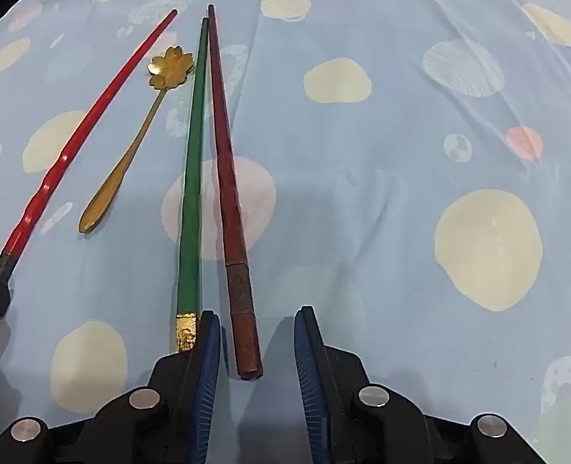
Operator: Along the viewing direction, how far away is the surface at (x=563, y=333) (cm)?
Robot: About 11.0 cm.
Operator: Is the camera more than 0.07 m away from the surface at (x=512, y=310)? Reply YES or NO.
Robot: YES
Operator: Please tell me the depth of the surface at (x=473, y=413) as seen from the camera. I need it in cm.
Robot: 10.2 cm or so.
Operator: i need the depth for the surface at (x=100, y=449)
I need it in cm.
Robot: 5.9 cm or so.
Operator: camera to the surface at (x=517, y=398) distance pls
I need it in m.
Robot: That's 0.102 m.
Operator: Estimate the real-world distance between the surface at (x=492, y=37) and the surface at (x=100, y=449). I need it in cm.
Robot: About 25.8 cm, straight-line.
